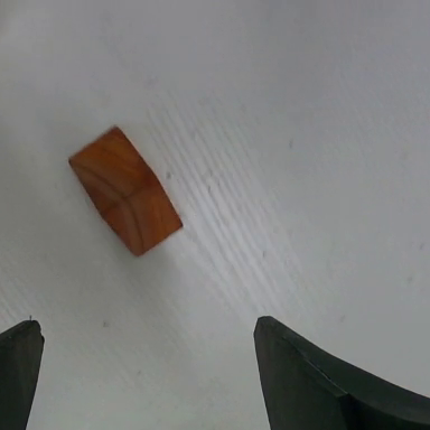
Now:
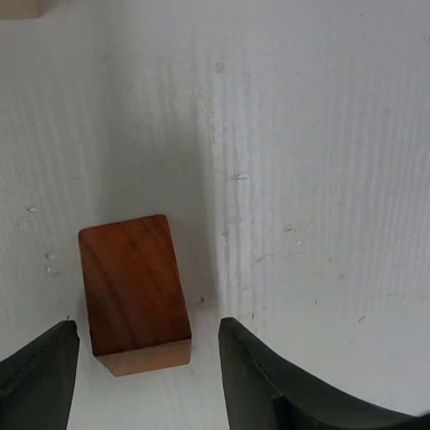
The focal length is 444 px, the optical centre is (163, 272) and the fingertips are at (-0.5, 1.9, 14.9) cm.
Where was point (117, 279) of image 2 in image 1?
[102, 172]
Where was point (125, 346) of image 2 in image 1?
[120, 200]
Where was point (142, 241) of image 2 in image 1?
[109, 144]
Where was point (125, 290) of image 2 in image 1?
[108, 173]
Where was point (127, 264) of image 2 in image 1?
[105, 162]
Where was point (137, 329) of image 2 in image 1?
[123, 189]
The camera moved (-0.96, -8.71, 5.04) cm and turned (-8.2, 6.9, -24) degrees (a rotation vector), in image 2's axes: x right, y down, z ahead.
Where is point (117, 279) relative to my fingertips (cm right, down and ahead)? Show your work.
Match in image 1: (102, 172)
Lens distortion: small
With the camera's turn undone = (102, 172) rotated by (8.2, -6.9, 24) degrees = (107, 73)
Parallax in y = 73 - 279 = -206 px
Pixels from centre = 73 - 272 = -199 px
Depth = (focal length * move down - pixels from centre * move ahead) / parallax = (444 * (-8.71) - (-199) * 5.04) / (-206) = (-3867.24 - (-1002.96)) / (-206) = -2864.28 / (-206) = 13.9 cm
Right of the camera = (x - centre x) * depth / focal length = (117 - 163) * 13.9 / 444 = -1.4 cm
Down from the camera = (y - centre y) * depth / focal length = (279 - 272) * 13.9 / 444 = 0.2 cm
Offset = (right, down, depth) - fingertips = (-1.4, 0.2, 13.9) - (-0.5, 1.9, 14.9) = (-0.9, -1.7, -1.0) cm
Would the fingertips close on that exact spot? no
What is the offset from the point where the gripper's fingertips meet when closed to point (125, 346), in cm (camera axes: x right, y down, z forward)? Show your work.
Match in image 1: (120, 200)
Lens distortion: small
With the camera's turn undone = (120, 200) rotated by (8.2, -6.9, 24) degrees = (113, 109)
Parallax in y = 109 - 346 = -237 px
Pixels from centre = 109 - 272 = -163 px
Depth = (focal length * move down - pixels from centre * move ahead) / parallax = (444 * (-8.71) - (-163) * 5.04) / (-237) = (-3867.24 - (-821.52)) / (-237) = -3045.72 / (-237) = 12.9 cm
Right of the camera = (x - centre x) * depth / focal length = (125 - 163) * 12.9 / 444 = -1.1 cm
Down from the camera = (y - centre y) * depth / focal length = (346 - 272) * 12.9 / 444 = 2.1 cm
Offset = (right, down, depth) - fingertips = (-1.1, 2.1, 12.9) - (-0.5, 1.9, 14.9) = (-0.6, 0.2, -2.0) cm
Would the fingertips close on that exact spot? maybe
